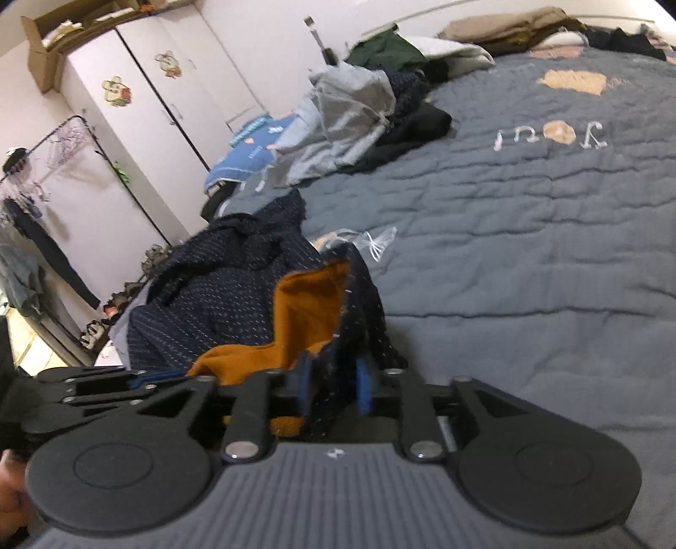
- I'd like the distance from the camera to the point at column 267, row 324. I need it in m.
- Maybe 0.296 metres.
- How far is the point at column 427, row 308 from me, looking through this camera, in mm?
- Somewhere near 252 millimetres.
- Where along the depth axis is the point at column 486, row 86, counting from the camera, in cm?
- I'd estimate 64.6 centimetres.
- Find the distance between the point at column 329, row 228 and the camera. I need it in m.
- Close to 0.425 metres.
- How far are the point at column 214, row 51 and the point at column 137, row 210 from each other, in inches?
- Close to 53.9 inches.
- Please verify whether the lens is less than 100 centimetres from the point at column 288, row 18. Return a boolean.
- False
